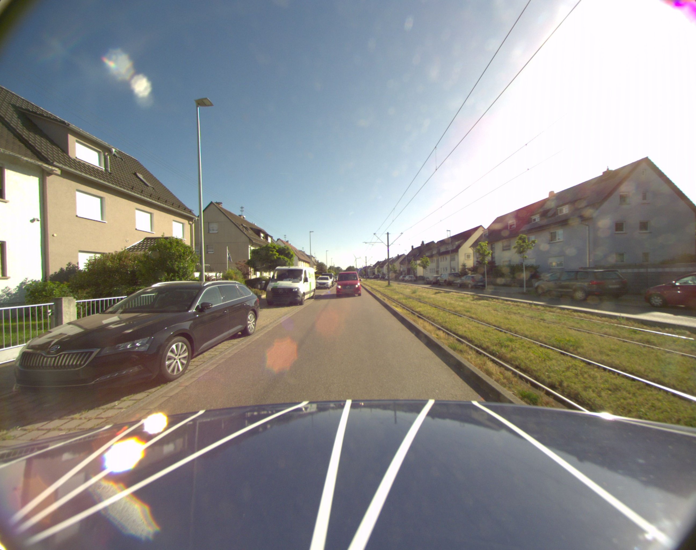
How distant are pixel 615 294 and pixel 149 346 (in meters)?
18.9

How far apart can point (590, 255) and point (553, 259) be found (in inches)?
164

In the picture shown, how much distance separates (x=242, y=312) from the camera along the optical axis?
20.3 ft

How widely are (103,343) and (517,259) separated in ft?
131

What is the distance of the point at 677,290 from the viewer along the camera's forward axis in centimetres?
958

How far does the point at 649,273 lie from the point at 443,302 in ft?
38.1

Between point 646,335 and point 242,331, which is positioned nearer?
point 242,331

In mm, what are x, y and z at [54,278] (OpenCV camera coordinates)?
(-12025, 49, 9968)

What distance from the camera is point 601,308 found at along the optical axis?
37.5 ft

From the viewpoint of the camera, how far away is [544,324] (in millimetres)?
7989

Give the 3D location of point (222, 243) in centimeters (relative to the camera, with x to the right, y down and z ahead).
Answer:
(-1543, -420, 2967)

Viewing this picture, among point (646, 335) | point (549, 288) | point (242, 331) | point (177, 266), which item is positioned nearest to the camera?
point (242, 331)

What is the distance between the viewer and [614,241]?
2283cm

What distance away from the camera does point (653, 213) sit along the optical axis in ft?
74.7

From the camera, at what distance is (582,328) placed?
723 centimetres

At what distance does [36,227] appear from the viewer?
9562mm

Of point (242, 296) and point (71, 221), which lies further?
point (71, 221)

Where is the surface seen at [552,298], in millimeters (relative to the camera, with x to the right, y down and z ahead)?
(13239, 1349, 15953)

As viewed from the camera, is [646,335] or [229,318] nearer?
[229,318]

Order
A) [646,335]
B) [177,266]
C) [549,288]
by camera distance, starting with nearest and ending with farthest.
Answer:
1. [646,335]
2. [177,266]
3. [549,288]

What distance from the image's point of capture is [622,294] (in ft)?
40.8

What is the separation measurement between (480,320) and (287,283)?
948cm

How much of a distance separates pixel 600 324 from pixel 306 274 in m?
12.9
